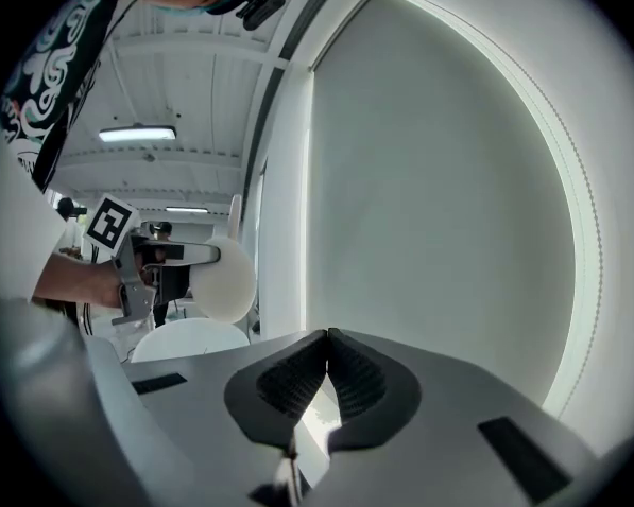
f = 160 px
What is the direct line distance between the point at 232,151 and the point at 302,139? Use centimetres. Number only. 231.4
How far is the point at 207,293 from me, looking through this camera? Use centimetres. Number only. 22.4
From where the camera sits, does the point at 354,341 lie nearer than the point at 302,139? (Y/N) Y
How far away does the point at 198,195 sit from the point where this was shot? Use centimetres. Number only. 368.7
